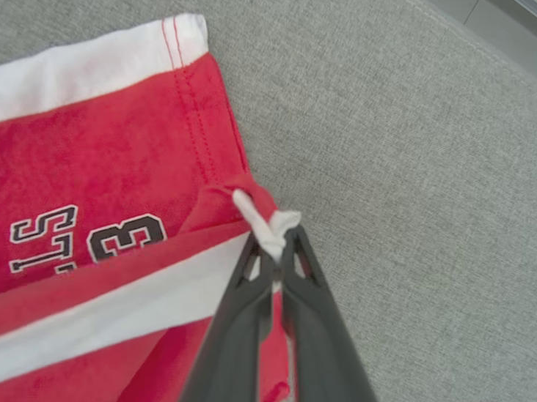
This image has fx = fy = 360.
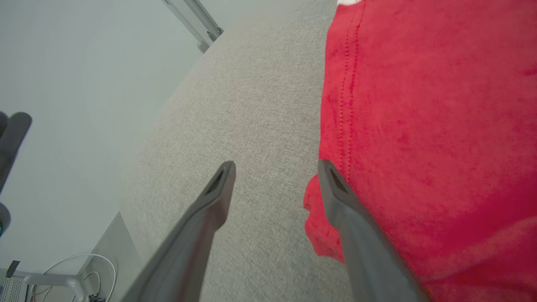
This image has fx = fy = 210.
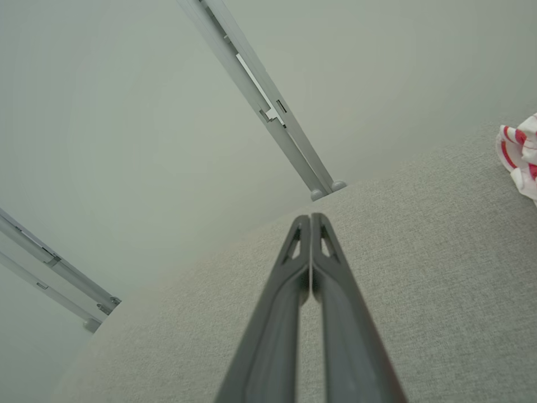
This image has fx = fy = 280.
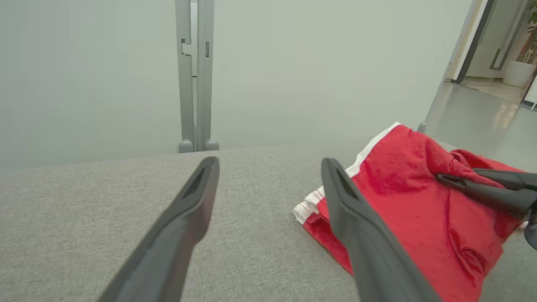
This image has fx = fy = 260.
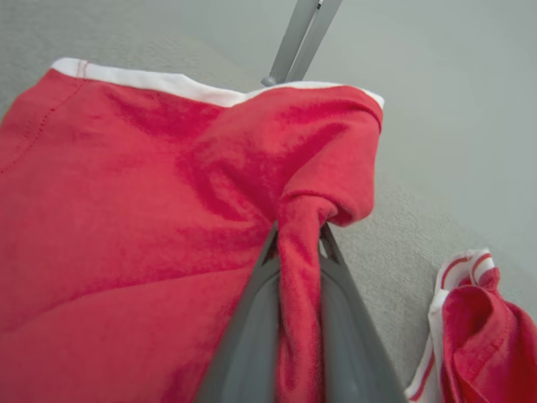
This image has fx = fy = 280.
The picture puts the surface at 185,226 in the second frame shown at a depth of 0.07 metres.
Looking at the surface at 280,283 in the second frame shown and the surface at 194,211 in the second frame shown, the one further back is the surface at 280,283 in the second frame shown.
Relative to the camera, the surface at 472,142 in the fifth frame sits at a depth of 0.51 metres.
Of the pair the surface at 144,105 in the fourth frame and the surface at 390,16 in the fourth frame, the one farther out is the surface at 390,16 in the fourth frame.
